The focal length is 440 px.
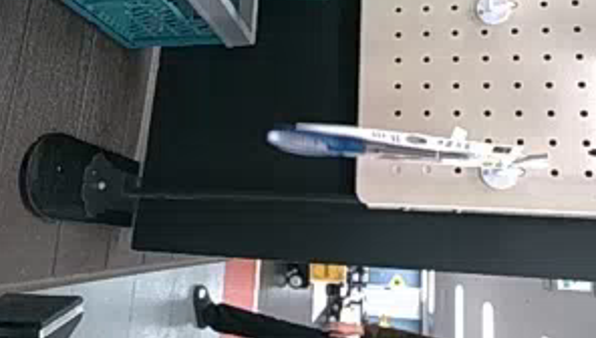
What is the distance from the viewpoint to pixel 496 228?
44.6 cm

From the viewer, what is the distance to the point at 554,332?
3177 millimetres

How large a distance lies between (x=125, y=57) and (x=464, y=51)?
378mm

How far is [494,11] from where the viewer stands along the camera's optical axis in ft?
1.46

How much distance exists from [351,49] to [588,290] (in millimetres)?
3472

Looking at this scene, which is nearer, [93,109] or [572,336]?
[93,109]

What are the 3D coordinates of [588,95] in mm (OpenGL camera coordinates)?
(281, 71, -422)

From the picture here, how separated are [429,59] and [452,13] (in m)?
0.06

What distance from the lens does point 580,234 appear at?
1.409 feet

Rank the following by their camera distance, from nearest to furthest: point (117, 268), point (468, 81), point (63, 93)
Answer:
point (63, 93) → point (468, 81) → point (117, 268)

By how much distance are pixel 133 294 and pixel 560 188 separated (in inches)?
80.63

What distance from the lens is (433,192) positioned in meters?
0.44

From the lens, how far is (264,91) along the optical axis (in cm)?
51.8

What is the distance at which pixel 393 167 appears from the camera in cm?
44.6

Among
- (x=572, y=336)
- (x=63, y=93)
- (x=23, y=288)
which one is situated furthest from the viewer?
(x=572, y=336)

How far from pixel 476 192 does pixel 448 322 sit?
3.25 m

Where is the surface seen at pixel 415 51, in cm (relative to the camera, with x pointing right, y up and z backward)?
(12.4, 12.5, -45.8)

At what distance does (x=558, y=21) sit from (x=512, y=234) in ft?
0.72

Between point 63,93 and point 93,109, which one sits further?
point 93,109

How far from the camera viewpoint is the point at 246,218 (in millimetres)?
502

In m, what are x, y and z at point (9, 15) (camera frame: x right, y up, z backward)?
(-0.236, 0.126, -0.343)

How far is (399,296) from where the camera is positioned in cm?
338.0

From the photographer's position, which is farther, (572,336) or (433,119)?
(572,336)
